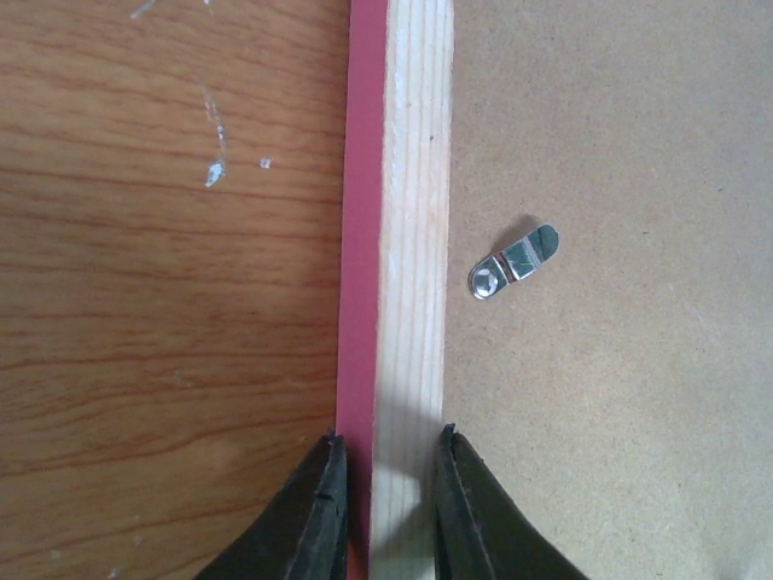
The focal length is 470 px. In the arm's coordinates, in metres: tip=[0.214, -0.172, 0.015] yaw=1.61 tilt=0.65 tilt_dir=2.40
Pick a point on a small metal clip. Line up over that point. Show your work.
Small metal clip: at (519, 260)
Going straight down, the gripper lands at: (389, 464)
Offset right in the picture ≈ 0.031 m
Offset up in the picture ≈ 0.042 m
Picture right, in the arm's axes = (cos(yaw), sin(yaw)) = (cos(1.61), sin(1.61)) = (-0.039, 0.999)
Picture up, in the arm's axes = (-sin(yaw), cos(yaw)) = (-0.999, -0.039)
Move = offset right × picture right + offset up × picture up = 0.031 × (-0.039, 0.999) + 0.042 × (-0.999, -0.039) = (-0.043, 0.029) m
New position = tip + move = (0.214, -0.172) + (-0.043, 0.029) = (0.171, -0.143) m
Distance to move = √((-0.043)² + 0.029²) = 0.052 m
Lined up before the move (within 0.02 m)? 0.052 ≥ 0.02, so no
